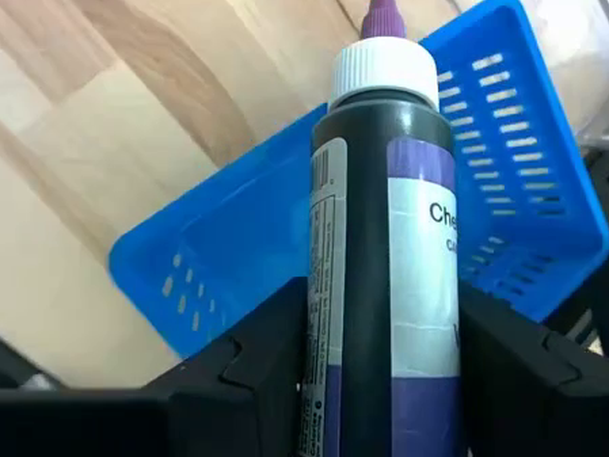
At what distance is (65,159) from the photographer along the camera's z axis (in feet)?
0.53

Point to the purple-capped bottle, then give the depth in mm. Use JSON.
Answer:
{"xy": [383, 255], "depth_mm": 79}

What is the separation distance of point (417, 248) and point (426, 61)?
0.148 ft

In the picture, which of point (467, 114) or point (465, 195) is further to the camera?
point (465, 195)

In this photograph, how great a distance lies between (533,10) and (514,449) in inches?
8.43

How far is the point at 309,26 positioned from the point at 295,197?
0.07m

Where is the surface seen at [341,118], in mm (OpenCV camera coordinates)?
(8, -22, 89)

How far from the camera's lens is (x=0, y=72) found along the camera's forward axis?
0.15 metres

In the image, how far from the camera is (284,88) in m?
0.18

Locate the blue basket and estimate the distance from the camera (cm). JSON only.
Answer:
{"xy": [505, 201], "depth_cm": 18.2}

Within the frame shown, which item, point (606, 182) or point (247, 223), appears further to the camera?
point (606, 182)

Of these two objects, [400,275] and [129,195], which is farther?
[129,195]

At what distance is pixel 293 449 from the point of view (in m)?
0.08

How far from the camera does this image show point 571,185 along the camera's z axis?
15.1 centimetres

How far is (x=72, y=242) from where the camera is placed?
0.544 ft

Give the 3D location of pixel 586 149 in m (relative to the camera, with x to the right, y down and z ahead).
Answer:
(0.147, -0.041, 0.218)

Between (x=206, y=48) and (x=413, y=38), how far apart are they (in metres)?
0.09

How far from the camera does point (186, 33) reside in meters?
0.17

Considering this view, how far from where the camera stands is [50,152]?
0.523 ft
